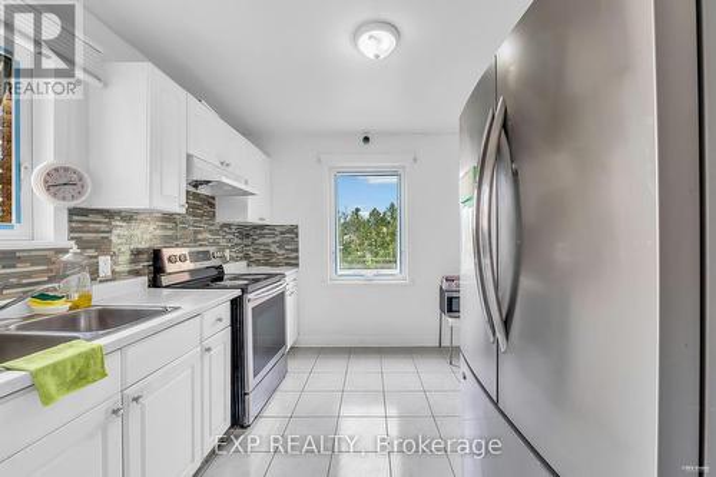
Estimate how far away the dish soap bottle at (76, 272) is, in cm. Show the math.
Edges: (73, 244), (78, 308)
Actual size ≈ 29.9 cm
Size in pixels = √((78 − 73)² + (308 − 244)²) = 64 px
Focal length ≈ 370 px
Distance = focal length × actual size / size in pixels = 370 × 29.9 / 64 = 172.9 cm
